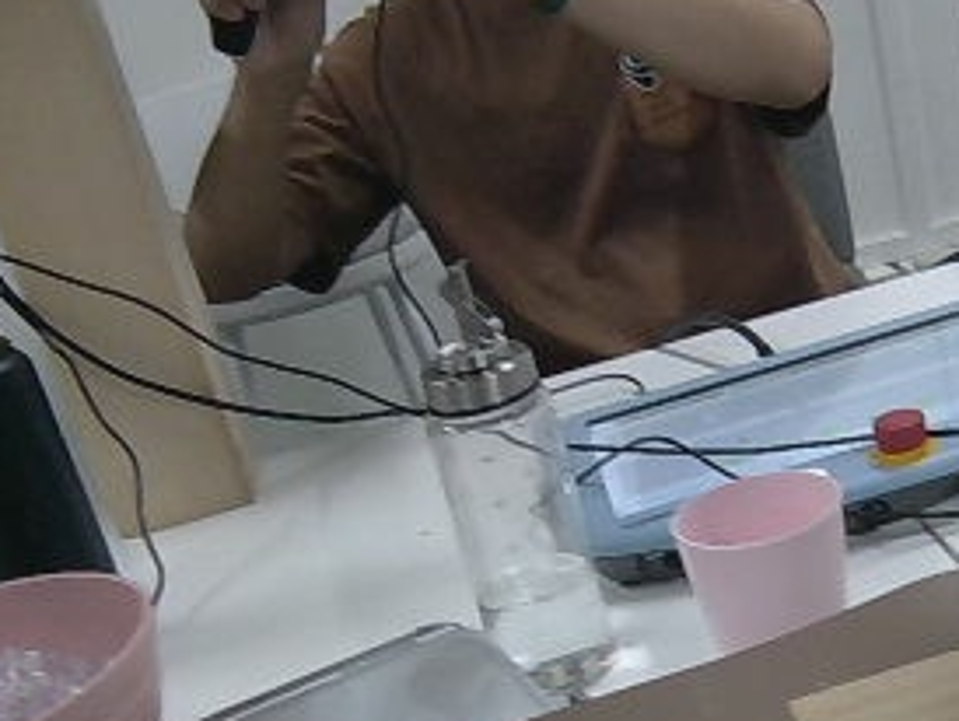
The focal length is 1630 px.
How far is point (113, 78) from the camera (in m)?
1.029
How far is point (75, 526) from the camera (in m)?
0.875
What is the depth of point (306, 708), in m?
0.734
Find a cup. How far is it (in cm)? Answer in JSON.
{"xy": [761, 533], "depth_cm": 74.2}
